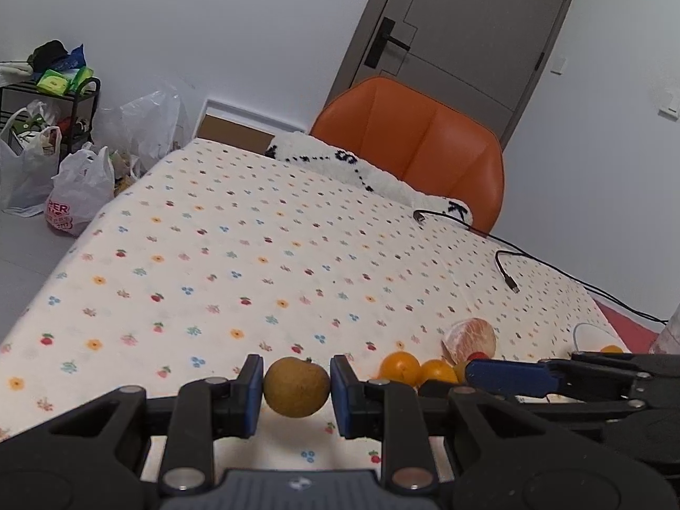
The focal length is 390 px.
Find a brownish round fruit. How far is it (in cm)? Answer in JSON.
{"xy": [295, 386], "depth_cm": 14.0}
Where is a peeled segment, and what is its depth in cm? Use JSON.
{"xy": [470, 337], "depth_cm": 28.1}
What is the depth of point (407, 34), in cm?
139.8
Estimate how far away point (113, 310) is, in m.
0.202
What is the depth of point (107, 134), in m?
1.366
